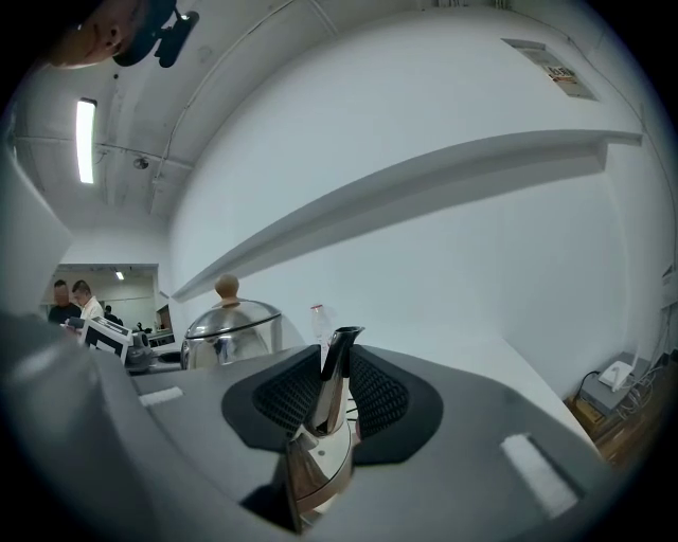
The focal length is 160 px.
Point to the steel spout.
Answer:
[329,385]

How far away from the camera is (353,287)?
2.363ft

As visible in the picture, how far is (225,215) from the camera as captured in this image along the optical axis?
3.127 ft

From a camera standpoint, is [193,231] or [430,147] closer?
[430,147]

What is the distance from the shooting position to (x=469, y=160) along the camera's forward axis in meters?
0.46

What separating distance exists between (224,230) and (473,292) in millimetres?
1423

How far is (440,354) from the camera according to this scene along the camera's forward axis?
54.7 cm

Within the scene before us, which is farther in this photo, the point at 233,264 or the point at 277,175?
the point at 233,264

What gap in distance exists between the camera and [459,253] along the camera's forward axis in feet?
1.73

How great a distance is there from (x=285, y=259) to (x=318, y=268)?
23.8cm

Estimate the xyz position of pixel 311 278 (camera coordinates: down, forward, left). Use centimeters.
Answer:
(5.9, 82.1, 14.5)

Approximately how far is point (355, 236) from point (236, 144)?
49.60 inches

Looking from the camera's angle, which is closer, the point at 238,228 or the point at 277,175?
the point at 277,175

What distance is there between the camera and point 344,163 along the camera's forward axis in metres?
0.55

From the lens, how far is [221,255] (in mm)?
957

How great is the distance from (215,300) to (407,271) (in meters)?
1.72

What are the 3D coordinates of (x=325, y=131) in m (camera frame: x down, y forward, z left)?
(-0.614, 0.592, 0.063)

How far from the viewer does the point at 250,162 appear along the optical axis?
2.756ft
